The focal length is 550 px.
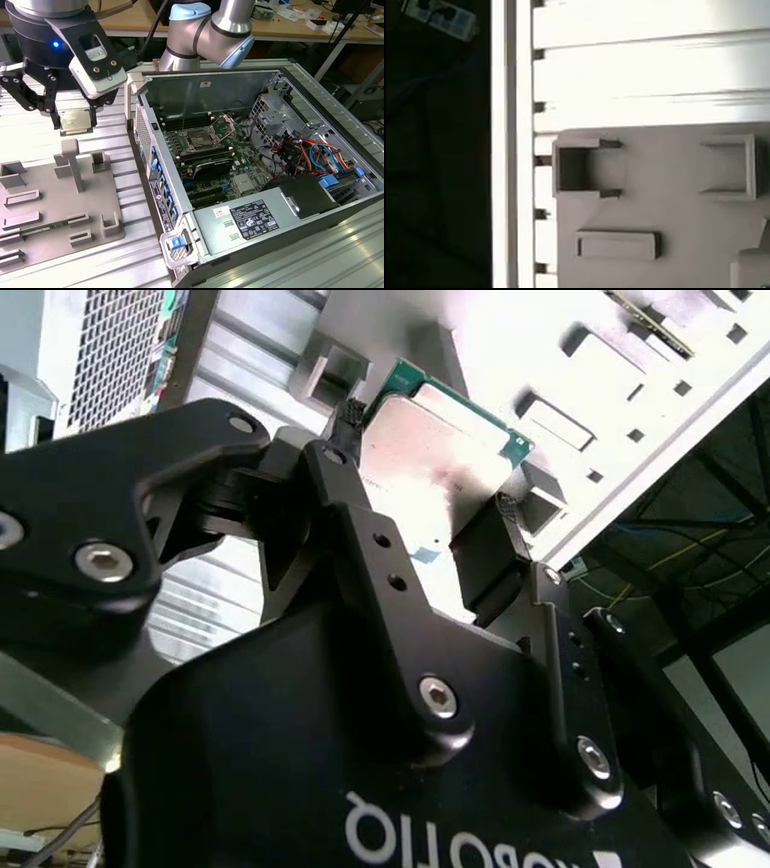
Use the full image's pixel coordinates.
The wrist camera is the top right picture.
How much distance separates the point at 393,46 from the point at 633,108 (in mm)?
1144

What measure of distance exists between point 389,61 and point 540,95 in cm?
109.6

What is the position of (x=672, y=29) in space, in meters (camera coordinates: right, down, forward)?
(0.060, -0.073, 0.345)

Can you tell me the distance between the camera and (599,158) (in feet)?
1.170

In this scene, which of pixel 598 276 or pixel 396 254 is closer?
pixel 598 276

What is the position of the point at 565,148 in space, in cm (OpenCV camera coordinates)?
(-0.8, 0.3, 33.6)

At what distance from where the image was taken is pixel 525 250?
374 millimetres

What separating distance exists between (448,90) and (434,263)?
1.360 ft

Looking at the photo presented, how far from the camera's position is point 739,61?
13.00 inches

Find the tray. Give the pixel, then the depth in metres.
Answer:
(695, 213), 0.330 metres

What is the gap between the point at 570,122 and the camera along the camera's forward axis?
37.0 cm

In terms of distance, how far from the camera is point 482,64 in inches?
49.50

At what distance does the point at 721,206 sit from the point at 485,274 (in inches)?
39.00

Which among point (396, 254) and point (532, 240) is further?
point (396, 254)

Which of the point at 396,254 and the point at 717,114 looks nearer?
the point at 717,114

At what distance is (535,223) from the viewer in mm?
372

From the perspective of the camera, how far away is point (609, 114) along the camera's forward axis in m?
0.361

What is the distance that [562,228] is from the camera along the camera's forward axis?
14.24 inches
